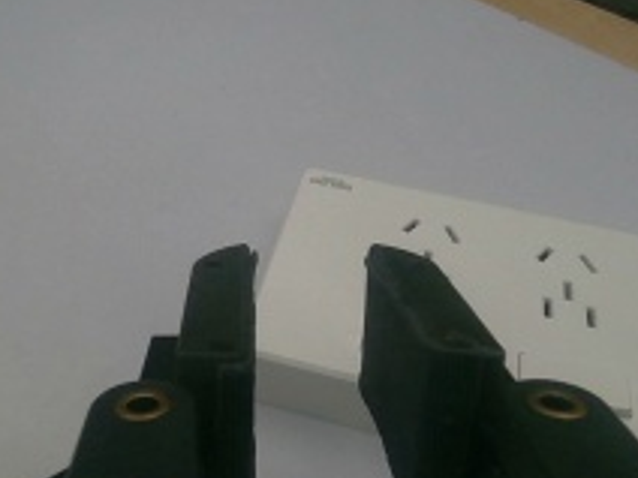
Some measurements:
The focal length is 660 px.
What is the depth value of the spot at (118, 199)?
~10.0 inches
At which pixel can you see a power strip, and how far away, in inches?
(576, 317), 8.1 inches
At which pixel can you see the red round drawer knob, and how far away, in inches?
I can't spot any red round drawer knob.
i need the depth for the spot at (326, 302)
~7.8 inches
